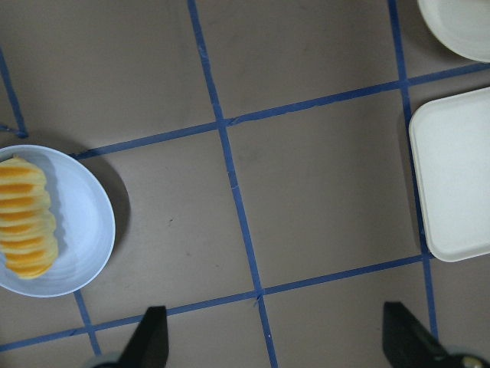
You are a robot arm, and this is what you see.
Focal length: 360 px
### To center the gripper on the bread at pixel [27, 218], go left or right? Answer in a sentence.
The bread at pixel [27, 218] lies to the gripper's left.

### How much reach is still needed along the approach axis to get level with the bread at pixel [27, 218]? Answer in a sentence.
The remaining forward travel before the fingers are even with the bread at pixel [27, 218] is 27.0 cm.

